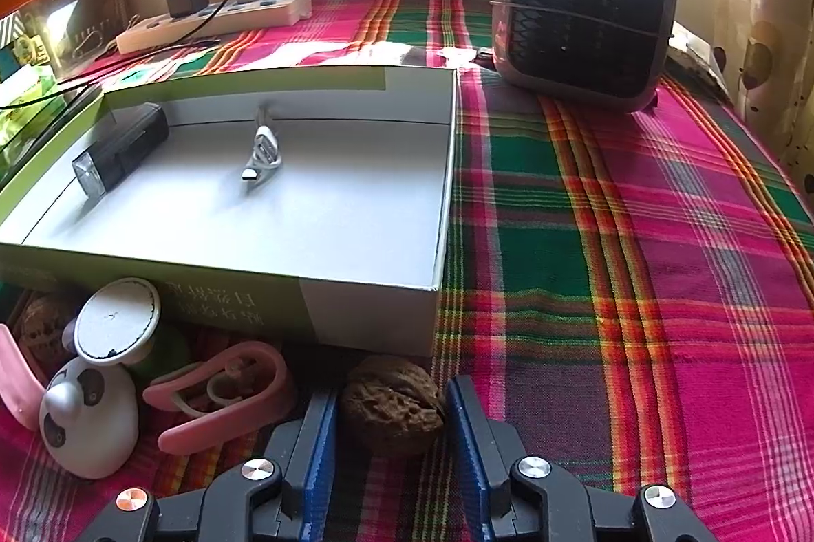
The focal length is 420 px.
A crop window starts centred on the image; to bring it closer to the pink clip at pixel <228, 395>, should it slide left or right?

left

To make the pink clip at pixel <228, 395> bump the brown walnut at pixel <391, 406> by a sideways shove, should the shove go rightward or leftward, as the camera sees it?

rightward

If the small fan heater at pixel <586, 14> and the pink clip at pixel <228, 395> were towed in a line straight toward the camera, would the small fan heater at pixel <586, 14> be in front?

no

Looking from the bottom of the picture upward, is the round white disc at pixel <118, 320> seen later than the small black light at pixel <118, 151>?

no

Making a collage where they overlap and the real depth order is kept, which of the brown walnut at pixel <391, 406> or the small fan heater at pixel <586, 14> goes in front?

the brown walnut

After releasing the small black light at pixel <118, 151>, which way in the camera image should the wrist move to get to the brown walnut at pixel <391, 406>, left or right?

right

